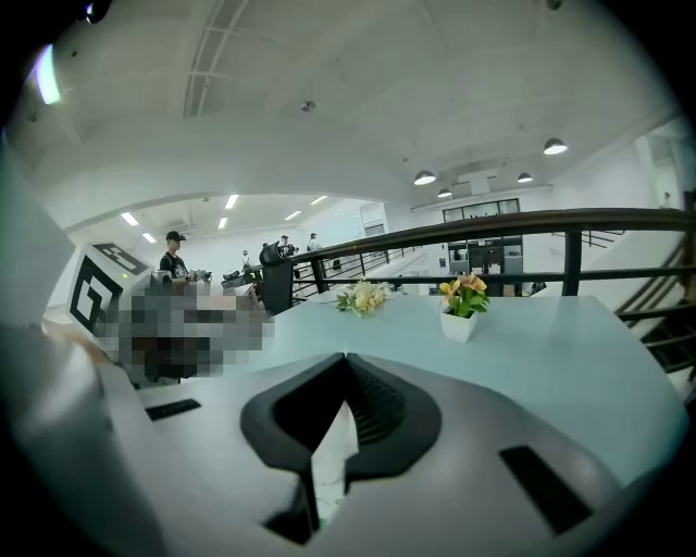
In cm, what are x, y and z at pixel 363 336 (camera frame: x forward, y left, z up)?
(42.6, -3.9, -16.5)

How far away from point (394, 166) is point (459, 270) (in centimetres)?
478.1

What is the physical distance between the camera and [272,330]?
22.26 inches

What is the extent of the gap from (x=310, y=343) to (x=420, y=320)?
0.322 meters

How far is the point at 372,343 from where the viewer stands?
1.282 feet

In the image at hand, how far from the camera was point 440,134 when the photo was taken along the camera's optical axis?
2767 mm

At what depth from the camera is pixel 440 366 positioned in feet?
0.856

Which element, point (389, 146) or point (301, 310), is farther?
point (389, 146)

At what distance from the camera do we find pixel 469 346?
0.282 metres

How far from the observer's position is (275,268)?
1.256 metres

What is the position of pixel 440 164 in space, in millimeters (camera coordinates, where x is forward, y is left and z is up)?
(3943, -2705, 3274)

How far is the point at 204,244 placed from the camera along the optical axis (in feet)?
13.384

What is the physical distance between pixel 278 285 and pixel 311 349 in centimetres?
92.3

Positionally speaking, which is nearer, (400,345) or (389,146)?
(400,345)

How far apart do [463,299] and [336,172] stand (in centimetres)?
356.5

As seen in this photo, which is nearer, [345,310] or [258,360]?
[258,360]

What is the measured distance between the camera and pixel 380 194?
4229 millimetres
